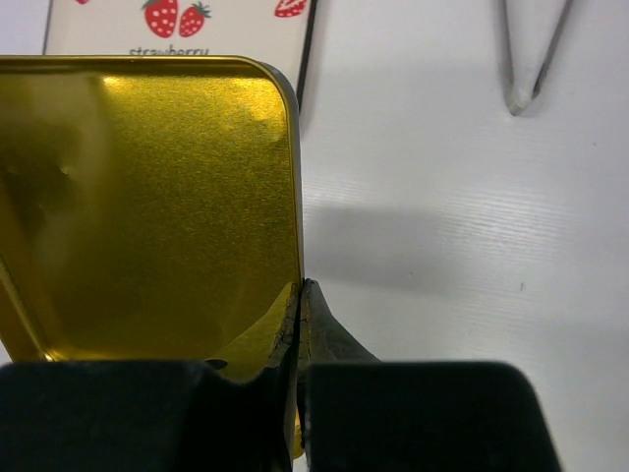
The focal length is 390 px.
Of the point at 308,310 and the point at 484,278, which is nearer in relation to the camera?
the point at 308,310

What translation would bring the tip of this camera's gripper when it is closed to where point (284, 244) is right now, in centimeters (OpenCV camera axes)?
(-0.7, -1.7, 0.3)

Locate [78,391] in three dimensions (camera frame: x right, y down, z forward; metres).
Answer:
(-0.020, 0.013, 0.032)

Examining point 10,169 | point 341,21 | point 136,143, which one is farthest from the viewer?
point 341,21

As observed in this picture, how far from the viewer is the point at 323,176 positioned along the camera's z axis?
0.375 metres

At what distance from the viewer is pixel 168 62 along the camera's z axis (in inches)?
5.29

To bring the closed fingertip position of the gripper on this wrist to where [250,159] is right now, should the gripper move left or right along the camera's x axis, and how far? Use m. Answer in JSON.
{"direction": "left", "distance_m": 0.019}

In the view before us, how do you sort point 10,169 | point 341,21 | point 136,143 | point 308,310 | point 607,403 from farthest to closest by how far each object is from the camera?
1. point 341,21
2. point 607,403
3. point 10,169
4. point 136,143
5. point 308,310

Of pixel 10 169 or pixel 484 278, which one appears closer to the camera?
pixel 10 169

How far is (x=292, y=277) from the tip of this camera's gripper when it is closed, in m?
0.009

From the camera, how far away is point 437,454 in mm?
29

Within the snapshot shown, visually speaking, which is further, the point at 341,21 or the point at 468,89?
the point at 341,21

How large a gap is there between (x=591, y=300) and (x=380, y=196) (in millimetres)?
188

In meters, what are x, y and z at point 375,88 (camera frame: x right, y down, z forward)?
(0.056, -0.140, 0.361)

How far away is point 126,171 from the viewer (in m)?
0.158

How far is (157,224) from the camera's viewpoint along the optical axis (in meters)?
0.164

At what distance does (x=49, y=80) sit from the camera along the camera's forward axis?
0.488 feet

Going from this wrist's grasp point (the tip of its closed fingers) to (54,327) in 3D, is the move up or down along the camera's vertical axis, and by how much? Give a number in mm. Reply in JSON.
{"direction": "down", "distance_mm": 30}

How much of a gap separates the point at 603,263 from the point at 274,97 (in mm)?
301

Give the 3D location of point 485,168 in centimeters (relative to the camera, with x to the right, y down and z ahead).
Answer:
(14.4, -6.0, 33.0)

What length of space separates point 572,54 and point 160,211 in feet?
1.117

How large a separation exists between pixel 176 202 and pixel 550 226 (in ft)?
0.961

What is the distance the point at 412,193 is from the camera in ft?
1.144

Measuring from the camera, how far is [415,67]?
35.1 centimetres

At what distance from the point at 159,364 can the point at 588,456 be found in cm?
38.4

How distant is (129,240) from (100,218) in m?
0.016

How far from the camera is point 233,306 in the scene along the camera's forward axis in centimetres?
17.2
